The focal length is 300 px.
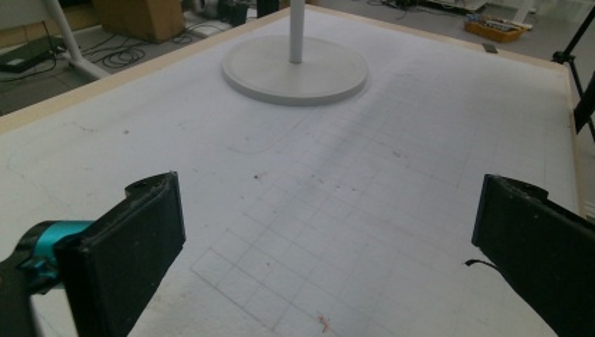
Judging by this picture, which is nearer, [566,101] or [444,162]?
[444,162]

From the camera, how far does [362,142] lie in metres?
0.331

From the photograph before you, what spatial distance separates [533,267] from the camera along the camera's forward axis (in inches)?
2.71

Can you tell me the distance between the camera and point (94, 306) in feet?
0.184

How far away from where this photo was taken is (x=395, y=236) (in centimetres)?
23.6

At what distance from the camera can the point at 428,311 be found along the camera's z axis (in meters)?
0.193

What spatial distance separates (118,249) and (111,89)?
0.399 meters

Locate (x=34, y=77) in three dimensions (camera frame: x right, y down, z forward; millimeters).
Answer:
(-1482, -508, 1706)

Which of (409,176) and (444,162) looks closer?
(409,176)

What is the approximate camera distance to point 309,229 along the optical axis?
23.7 centimetres

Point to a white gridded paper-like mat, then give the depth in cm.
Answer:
[351,174], 28.9 cm

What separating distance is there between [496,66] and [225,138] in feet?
1.652

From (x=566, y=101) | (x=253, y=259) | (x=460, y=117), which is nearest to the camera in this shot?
(x=253, y=259)

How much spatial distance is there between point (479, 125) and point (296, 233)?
0.285 metres

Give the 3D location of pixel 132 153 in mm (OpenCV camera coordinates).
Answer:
(-159, -13, 293)

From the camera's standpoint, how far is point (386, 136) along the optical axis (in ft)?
1.122

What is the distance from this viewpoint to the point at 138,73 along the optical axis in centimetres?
42.6

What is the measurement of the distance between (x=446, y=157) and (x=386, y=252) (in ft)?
0.493
